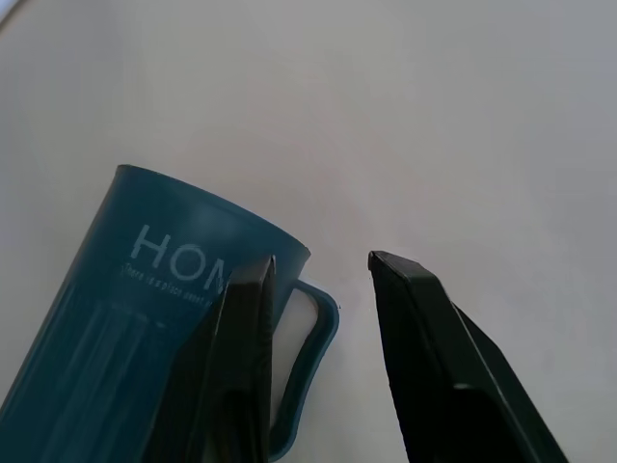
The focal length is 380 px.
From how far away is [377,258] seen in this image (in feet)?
0.298

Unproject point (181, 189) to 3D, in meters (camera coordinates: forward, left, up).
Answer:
(0.098, 0.031, 0.011)

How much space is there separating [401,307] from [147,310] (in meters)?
0.060

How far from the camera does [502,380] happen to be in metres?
0.059

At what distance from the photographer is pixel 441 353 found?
6.1cm

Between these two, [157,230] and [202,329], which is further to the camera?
[157,230]

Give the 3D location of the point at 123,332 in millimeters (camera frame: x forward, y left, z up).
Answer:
(92, 44, -25)

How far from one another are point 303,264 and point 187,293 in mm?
37

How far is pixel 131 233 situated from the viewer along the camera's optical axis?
97 millimetres

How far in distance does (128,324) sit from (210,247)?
0.088 feet

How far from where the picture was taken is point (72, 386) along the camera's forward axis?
9.1cm

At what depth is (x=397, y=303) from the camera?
3.01 inches

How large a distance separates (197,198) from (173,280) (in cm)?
2.2

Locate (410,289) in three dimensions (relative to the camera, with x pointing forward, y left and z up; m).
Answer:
(0.072, -0.020, -0.011)

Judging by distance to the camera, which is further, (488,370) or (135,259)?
(135,259)

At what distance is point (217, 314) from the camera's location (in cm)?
6.9

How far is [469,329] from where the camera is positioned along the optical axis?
6.5 centimetres

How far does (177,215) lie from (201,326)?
0.124 feet

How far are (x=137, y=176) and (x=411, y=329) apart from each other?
0.263 feet

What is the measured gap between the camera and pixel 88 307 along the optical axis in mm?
94

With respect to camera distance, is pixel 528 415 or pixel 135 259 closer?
pixel 528 415
